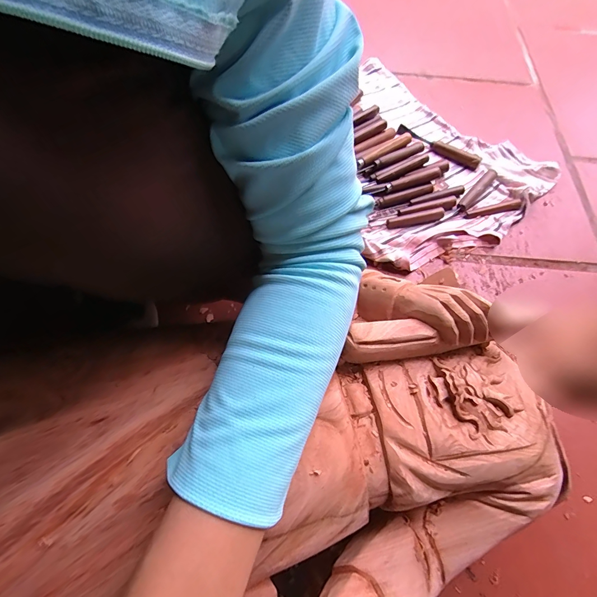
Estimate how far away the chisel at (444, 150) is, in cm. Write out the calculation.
Opposite edges: (397, 130), (478, 164)
Real size ~ 17.5 cm
Apparent size = sqrt((478 - 397)**2 + (164 - 130)**2) = 88 px
Focal length ~ 340 px
Depth = focal length * real size / apparent size = 340 * 17.5 / 88 = 67.6 cm
